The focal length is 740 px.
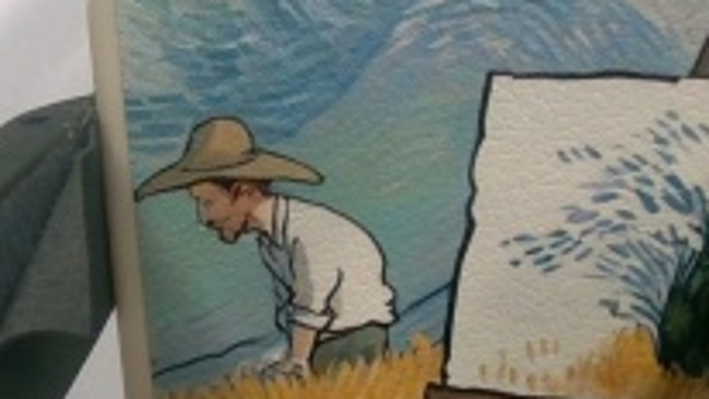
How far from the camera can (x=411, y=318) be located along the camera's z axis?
0.08 meters

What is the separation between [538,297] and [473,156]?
0.02 meters

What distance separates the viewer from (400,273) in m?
0.08

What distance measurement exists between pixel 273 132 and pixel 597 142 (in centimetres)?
3.5

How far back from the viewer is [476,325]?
0.08 meters

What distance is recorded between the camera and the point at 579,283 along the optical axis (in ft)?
0.26

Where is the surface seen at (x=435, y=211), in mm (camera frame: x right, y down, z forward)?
(9, 1, 79)

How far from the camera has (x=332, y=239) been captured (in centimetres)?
8.0

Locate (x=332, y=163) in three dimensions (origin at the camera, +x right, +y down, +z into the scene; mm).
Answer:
(-2, -4, 79)

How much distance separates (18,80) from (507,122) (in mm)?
186

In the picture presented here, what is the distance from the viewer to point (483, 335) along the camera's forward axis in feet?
0.26

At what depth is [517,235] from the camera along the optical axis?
0.08m

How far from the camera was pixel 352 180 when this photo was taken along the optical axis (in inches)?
3.13

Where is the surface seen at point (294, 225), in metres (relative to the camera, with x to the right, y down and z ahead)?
(-0.006, 0.003, 0.080)

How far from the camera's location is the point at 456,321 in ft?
0.26

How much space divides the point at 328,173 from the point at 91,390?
0.11 metres
